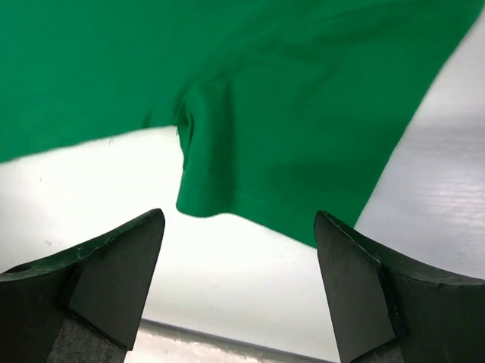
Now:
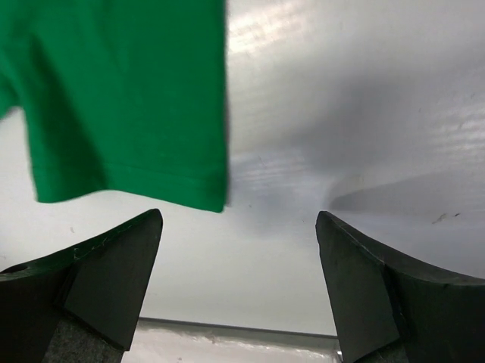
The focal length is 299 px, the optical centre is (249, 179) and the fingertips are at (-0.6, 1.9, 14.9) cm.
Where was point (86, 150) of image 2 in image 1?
[229, 177]
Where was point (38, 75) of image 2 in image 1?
[221, 111]
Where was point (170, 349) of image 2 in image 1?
out of view
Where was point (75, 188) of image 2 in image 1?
[214, 207]
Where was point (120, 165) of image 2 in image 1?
[251, 197]
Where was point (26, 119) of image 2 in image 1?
[188, 143]
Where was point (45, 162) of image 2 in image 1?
[203, 182]
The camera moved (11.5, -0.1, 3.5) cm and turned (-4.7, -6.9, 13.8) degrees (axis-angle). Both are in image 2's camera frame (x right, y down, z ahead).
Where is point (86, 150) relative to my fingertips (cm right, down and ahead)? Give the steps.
Same point in image 1: (229, 177)
Lens distortion: small
With the camera's turn undone = (229, 177) rotated by (4.7, 6.9, -13.8) degrees = (262, 153)
Shift in x = 262 - 86 = 176 px
Pixels from centre = 262 - 249 = 13 px
Depth = (focal length * move right - pixels from centre * move ahead) / shift = (299 * 11.5 - 13 * 3.5) / 176 = (3438.5 - 45.5) / 176 = 3393 / 176 = 19.3 cm
Right of the camera ~ -10.7 cm
Down from the camera ~ -1.9 cm
Offset = (right, down, depth) - fingertips = (-10.7, -1.9, 19.3) - (-0.6, 1.9, 14.9) = (-10.1, -3.8, 4.4) cm
Would the fingertips close on that exact spot? no
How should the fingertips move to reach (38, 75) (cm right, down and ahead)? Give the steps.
Same point in image 1: (221, 111)
Lens distortion: small
With the camera's turn undone = (221, 111) rotated by (4.7, 6.9, -13.8) degrees = (238, 90)
Shift in x = 238 - 38 = 200 px
Pixels from centre = 238 - 249 = -11 px
Depth = (focal length * move right - pixels from centre * move ahead) / shift = (299 * 11.5 - (-11) * 3.5) / 200 = (3438.5 - (-38.5)) / 200 = 3477 / 200 = 17.4 cm
Right of the camera ~ -12.5 cm
Down from the camera ~ -6.2 cm
Offset = (right, down, depth) - fingertips = (-12.5, -6.2, 17.4) - (-0.6, 1.9, 14.9) = (-11.9, -8.1, 2.5) cm
Would the fingertips close on that exact spot? no
